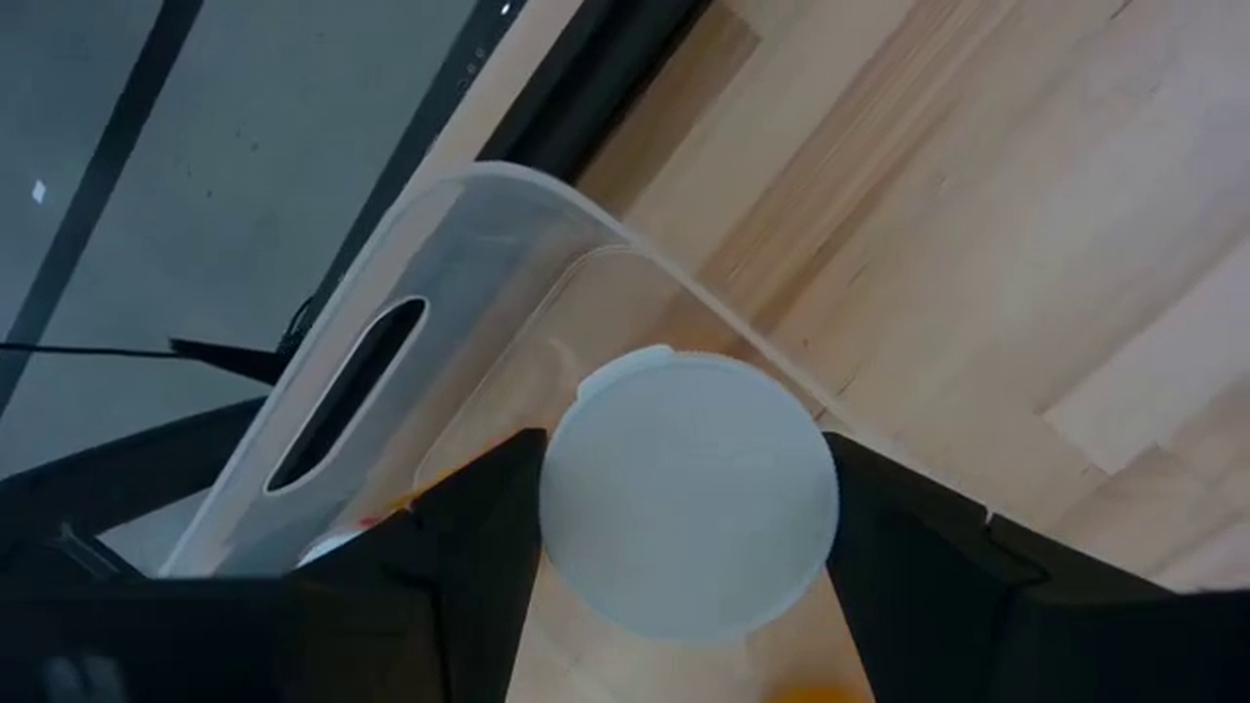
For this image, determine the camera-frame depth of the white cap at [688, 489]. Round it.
~9 centimeters.
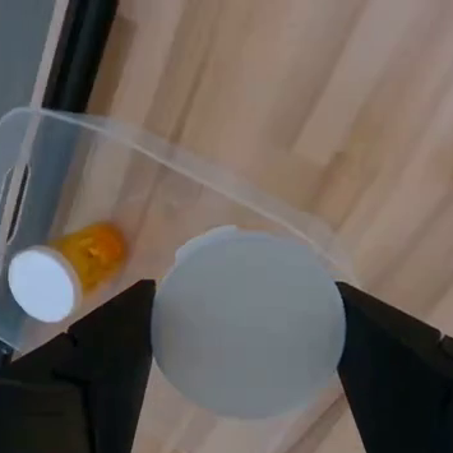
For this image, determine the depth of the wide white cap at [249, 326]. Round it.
~9 centimeters.
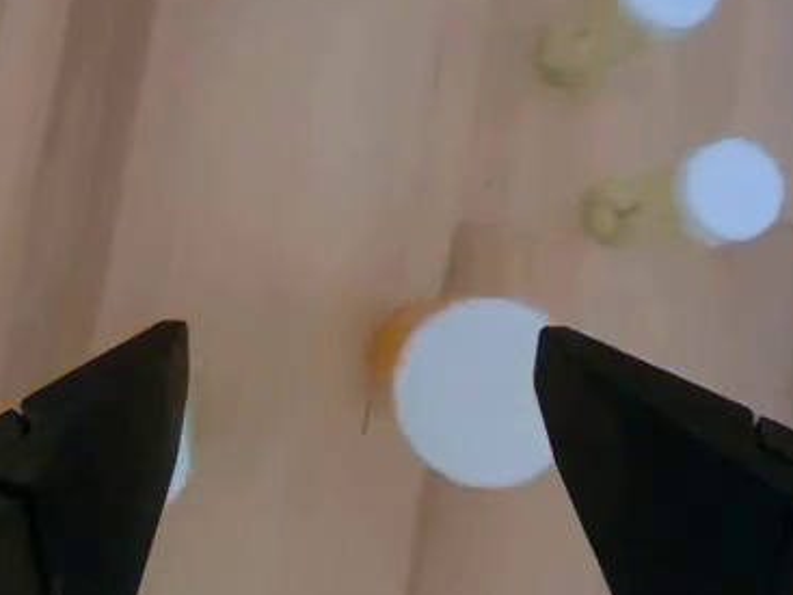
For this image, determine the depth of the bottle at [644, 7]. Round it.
~18 centimeters.
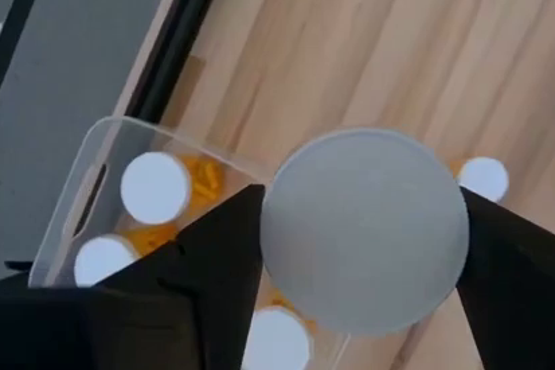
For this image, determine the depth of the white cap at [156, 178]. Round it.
~26 centimeters.
